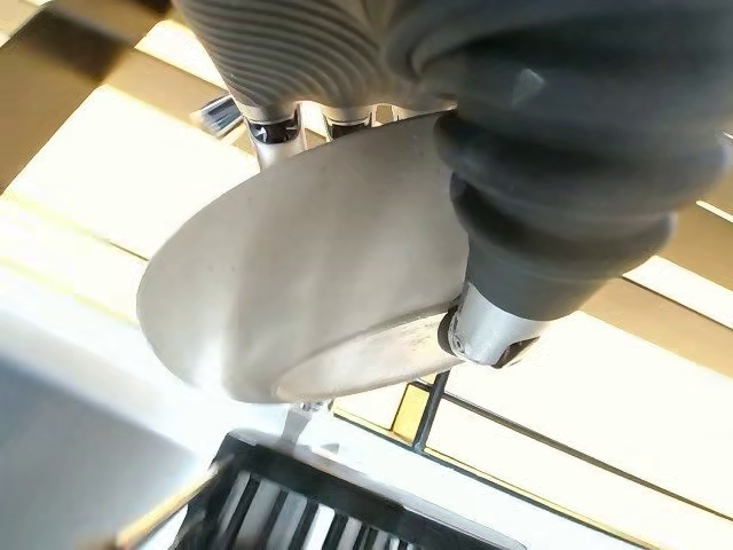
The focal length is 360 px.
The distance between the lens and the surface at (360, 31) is 6.5 cm.
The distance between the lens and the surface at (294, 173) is 9.7 cm.
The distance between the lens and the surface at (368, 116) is 11.0 cm.
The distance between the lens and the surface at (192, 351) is 12.1 cm.
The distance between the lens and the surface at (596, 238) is 6.4 cm.
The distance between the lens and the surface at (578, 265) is 6.7 cm.
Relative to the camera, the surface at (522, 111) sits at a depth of 5.1 cm.
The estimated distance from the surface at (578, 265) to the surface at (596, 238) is 0.6 cm.
